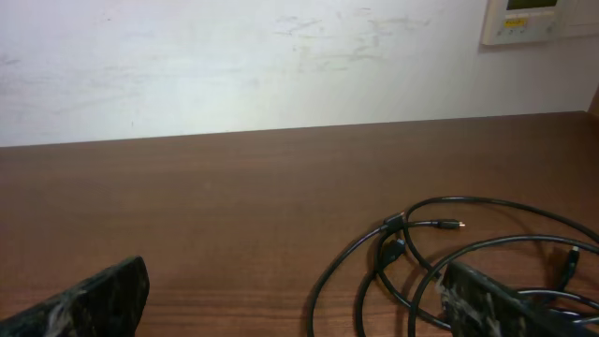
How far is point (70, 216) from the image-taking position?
1.369 ft

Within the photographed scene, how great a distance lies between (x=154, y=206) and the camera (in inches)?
16.63

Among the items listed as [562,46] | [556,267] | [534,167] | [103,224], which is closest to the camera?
[556,267]

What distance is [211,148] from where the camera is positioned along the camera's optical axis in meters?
0.573

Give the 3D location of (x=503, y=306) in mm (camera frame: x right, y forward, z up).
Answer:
(46, 68, -31)

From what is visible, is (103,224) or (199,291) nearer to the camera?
(199,291)

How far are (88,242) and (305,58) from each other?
17.23 inches

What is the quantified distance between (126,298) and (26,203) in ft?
1.700

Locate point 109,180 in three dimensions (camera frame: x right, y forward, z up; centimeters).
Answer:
(-30.8, 49.8, -2.1)

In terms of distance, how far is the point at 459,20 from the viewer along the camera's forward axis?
1.695 ft

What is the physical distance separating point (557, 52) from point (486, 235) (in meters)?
0.437

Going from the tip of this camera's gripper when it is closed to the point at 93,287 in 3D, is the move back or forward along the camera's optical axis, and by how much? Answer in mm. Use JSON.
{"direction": "back", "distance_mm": 23}

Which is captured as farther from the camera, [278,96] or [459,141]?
[278,96]

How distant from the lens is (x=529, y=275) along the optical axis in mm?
281

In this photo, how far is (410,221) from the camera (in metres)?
0.359

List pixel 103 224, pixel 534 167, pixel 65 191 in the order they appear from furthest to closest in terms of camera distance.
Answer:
1. pixel 65 191
2. pixel 534 167
3. pixel 103 224

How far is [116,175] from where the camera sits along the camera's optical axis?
1.669 ft

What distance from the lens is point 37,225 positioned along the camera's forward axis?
0.406m

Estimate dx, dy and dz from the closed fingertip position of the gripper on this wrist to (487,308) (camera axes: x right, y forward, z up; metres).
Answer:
(0.046, -0.022, 0.001)

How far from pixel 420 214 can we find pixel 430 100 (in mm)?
310

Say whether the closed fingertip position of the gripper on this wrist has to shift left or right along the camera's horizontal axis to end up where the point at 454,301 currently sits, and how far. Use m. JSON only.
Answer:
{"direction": "right", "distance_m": 0.046}

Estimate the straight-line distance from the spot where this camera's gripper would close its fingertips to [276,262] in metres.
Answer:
0.234

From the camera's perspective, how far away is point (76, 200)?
0.449 metres

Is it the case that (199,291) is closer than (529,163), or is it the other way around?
(199,291)

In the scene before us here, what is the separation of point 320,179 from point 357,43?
0.863 feet

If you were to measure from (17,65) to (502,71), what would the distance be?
903 mm

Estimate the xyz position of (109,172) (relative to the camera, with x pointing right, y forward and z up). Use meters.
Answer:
(-0.320, 0.517, -0.009)
